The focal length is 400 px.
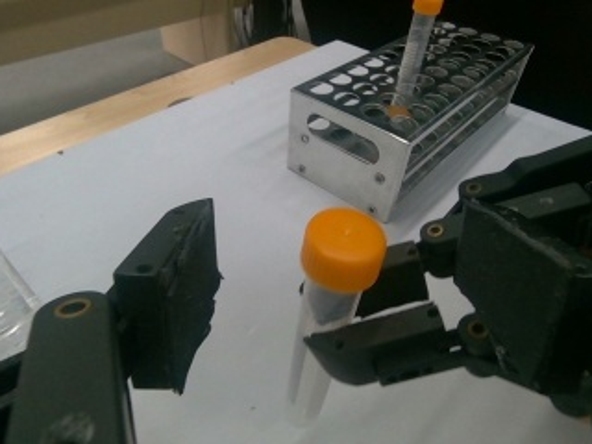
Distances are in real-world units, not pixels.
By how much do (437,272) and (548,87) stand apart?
100.6 centimetres

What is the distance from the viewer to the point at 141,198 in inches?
12.37

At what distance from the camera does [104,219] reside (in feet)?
0.975

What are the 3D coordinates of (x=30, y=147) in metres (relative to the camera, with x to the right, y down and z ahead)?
(-0.260, -0.074, 0.391)

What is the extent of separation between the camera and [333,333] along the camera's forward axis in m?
0.115

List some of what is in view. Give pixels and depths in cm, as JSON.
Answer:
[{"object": "perforated metal rack", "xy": [385, 130], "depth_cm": 26.3}]

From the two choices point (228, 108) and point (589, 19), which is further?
point (589, 19)

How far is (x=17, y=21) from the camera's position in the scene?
120.2cm

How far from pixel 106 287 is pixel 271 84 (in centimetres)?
30.4

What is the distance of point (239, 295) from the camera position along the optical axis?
0.254 metres

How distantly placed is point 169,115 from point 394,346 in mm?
361

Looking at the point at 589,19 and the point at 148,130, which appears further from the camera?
the point at 589,19

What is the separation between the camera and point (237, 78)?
0.516m

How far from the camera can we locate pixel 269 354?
226 mm

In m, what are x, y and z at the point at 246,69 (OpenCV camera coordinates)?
(-0.065, -0.204, 0.535)

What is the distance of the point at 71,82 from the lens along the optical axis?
1.904 meters

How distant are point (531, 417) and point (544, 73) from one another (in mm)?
956

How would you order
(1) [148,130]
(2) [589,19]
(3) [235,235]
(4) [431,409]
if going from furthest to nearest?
(2) [589,19] → (1) [148,130] → (3) [235,235] → (4) [431,409]
